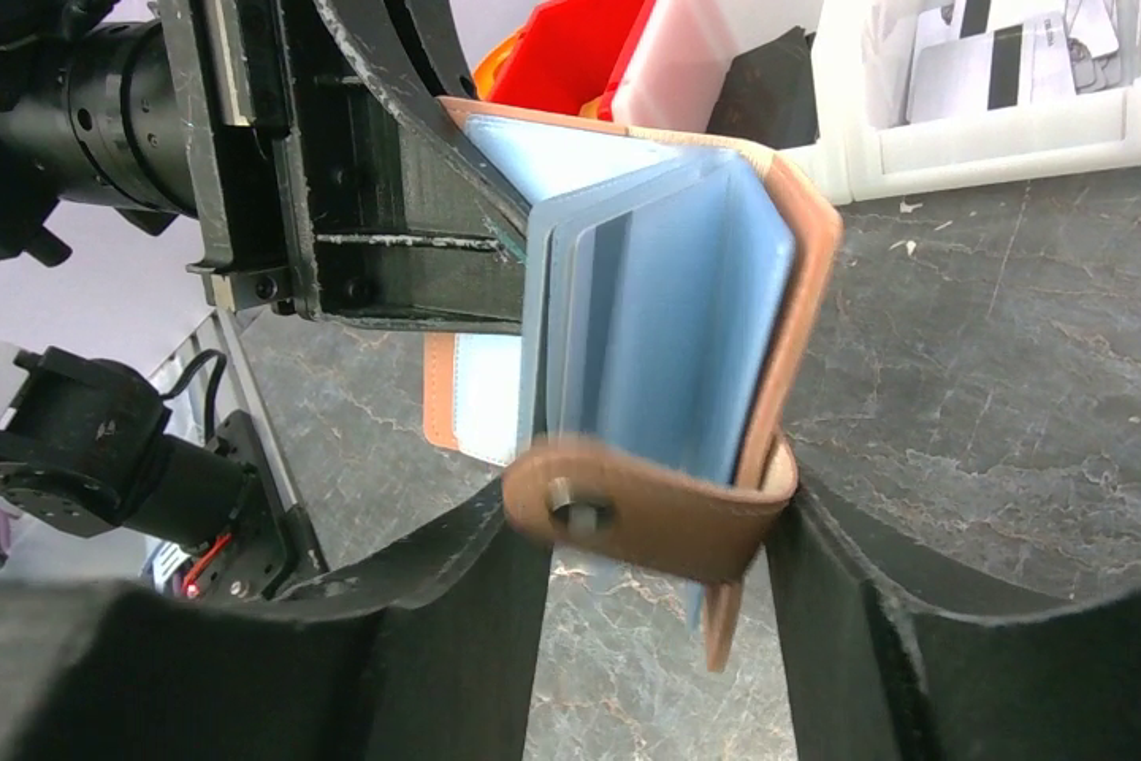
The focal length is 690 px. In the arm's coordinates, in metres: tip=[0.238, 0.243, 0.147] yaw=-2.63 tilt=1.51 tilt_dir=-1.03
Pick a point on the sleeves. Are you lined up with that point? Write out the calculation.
Sleeves: pixel (663, 303)
Spot straight below the gripper: (835, 621)
Error right in the image ≈ 0.020 m (as if seen from straight overhead; perspective puts the point's pixel left of the landing spot)
Error up in the image ≈ 0.008 m
Image right, in the arm's axes = (cos(yaw), sin(yaw)) = (cos(-2.63), sin(-2.63)) = (-0.872, -0.490)
Image up, in the arm's axes = (-sin(yaw), cos(yaw)) = (0.490, -0.872)
Move = error right · image right + error up · image up = 0.020 · (-0.872, -0.490) + 0.008 · (0.490, -0.872) = (-0.014, -0.017) m
New position = tip + move = (0.238, 0.243) + (-0.014, -0.017) = (0.224, 0.226) m
Distance to move = √((-0.014)² + (-0.017)²) = 0.022 m
Lined up (within 0.02 m)? 0.022 ≥ 0.02, so no
